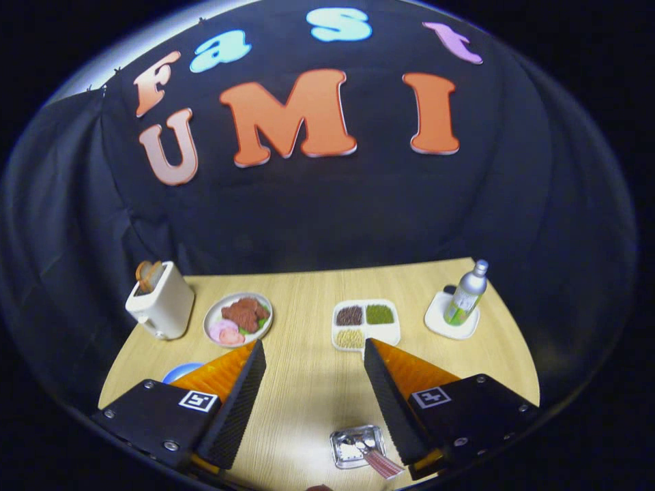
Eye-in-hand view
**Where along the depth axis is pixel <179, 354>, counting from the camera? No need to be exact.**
about 43 cm

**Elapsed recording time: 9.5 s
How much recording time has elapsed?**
9.5 s

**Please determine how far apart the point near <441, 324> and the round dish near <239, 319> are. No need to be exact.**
about 51 cm

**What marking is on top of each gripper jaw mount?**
A black-and-white square tag

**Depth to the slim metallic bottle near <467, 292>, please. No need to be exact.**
about 36 cm

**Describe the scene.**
A two-jawed gripper reaches over a light wooden table holding a white toaster, a plate of food, a divided dish, a bottle on a white tray and a small metal tray with utensils. Behind the table hangs a dark curtain with colourful letters spelling "Fast UMI".

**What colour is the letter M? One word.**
Orange

